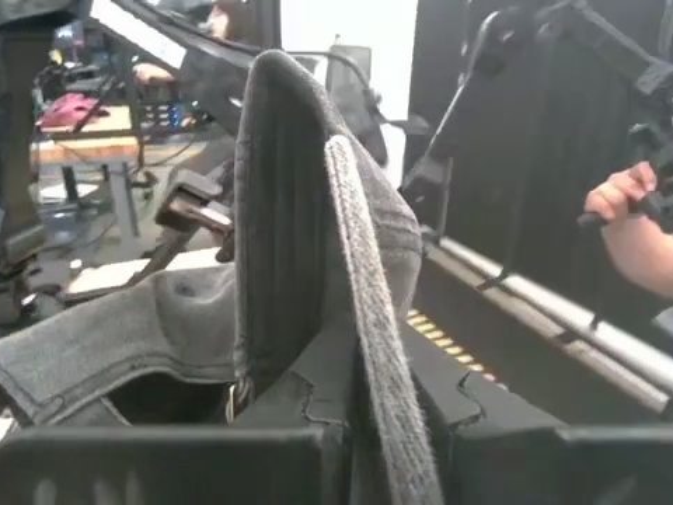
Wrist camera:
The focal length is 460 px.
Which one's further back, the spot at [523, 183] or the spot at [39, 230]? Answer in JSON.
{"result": "spot at [523, 183]"}

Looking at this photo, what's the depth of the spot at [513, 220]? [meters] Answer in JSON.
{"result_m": 2.39}

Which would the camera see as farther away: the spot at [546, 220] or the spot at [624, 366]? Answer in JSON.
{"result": "spot at [546, 220]"}

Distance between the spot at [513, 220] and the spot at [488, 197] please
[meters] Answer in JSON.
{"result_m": 0.21}

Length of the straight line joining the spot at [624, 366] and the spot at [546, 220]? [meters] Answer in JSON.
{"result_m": 0.72}

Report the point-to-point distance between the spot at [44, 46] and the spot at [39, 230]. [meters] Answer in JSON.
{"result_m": 0.23}

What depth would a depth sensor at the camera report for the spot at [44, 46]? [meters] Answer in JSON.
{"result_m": 0.44}

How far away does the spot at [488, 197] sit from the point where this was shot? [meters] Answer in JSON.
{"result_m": 2.52}

